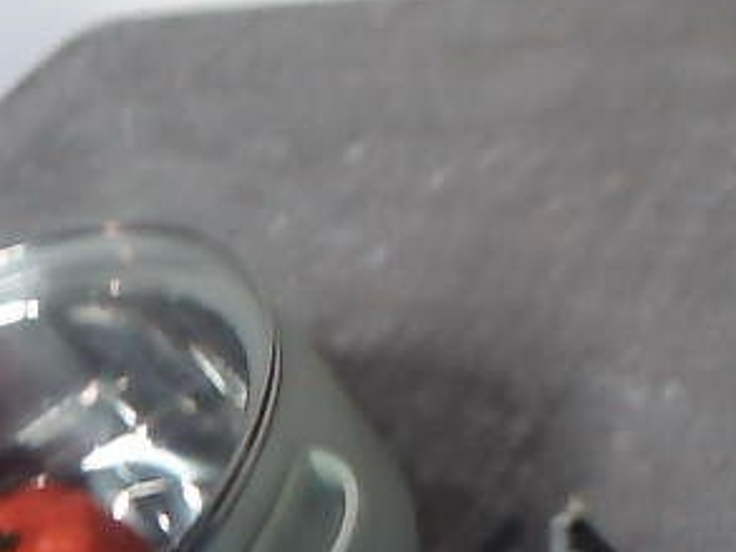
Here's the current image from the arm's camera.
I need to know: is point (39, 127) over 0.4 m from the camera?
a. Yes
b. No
a
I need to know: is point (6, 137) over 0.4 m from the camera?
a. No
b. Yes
b
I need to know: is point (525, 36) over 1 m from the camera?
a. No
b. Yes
a
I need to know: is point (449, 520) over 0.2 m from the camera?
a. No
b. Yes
b
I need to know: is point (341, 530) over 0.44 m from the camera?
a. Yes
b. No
b
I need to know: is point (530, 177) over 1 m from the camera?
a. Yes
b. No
b
